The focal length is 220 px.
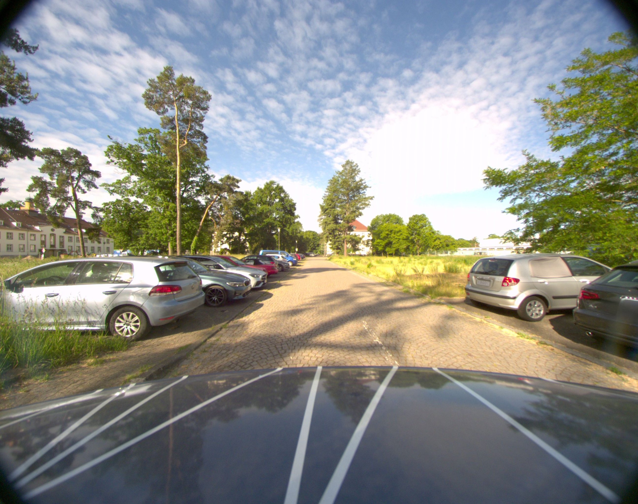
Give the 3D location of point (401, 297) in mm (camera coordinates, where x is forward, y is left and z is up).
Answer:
(8403, -3054, -1611)

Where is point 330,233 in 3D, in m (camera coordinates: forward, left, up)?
(70.80, -3.29, 6.48)

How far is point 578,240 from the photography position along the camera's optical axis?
8.07m

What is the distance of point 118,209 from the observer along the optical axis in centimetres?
6189

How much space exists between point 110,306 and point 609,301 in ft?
25.3

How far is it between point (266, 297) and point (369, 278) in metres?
7.88

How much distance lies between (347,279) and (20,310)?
470 inches

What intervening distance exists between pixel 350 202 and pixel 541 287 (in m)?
65.6

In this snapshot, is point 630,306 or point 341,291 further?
point 341,291

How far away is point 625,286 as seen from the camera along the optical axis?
3.56m

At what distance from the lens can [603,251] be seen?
6.17 metres

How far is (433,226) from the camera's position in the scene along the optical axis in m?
56.6

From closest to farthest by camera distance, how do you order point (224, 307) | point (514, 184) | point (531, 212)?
point (224, 307) < point (531, 212) < point (514, 184)

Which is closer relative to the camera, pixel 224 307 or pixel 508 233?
pixel 224 307

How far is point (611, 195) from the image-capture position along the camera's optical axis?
8.87 metres

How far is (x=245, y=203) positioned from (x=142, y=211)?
95.2 ft

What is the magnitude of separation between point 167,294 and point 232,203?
49.1m

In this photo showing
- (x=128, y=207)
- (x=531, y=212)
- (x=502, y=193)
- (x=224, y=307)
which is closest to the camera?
(x=224, y=307)

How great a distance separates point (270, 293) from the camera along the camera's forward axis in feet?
31.8

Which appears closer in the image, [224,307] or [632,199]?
[224,307]

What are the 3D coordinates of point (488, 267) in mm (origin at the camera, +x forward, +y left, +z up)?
(6144, -4612, -357)

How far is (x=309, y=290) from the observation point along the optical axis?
9.92 m

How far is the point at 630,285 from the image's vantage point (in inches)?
143
